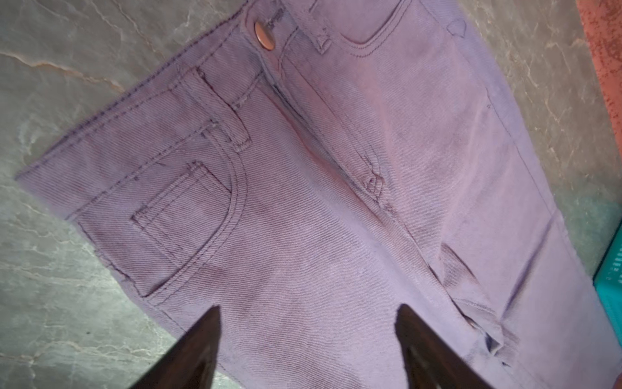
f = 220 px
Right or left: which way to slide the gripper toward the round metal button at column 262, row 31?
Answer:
Should be left.
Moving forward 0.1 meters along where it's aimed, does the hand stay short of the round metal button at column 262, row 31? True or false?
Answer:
true
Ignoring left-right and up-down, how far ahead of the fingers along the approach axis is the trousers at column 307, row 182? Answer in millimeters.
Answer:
Close to 103 millimeters.
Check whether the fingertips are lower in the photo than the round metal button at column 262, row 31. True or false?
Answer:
True.
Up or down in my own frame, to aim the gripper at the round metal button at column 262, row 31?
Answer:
You'd move up.
